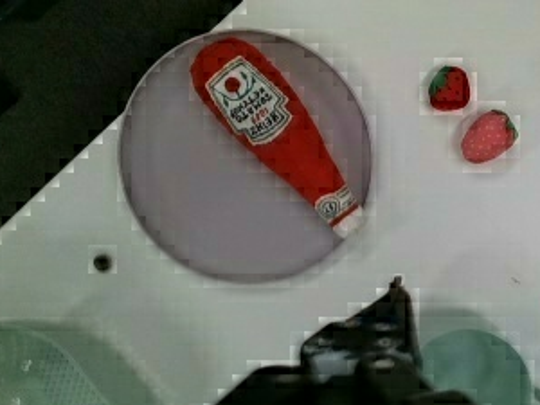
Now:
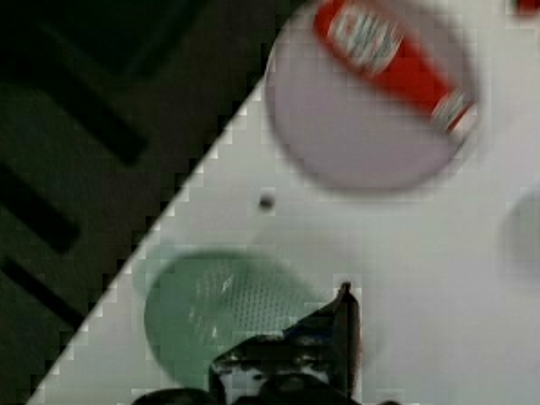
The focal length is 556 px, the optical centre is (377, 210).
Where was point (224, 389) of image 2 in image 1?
on the gripper
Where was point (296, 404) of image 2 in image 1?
on the gripper
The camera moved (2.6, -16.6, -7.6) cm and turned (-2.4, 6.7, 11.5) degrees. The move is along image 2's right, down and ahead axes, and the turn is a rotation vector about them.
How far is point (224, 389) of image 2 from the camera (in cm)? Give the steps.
In image 1: it moves with the camera, so can't triangulate
Depth by eye: about 10.7 cm
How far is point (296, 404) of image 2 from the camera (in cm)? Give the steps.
In image 1: it moves with the camera, so can't triangulate
Depth by eye: about 9.7 cm
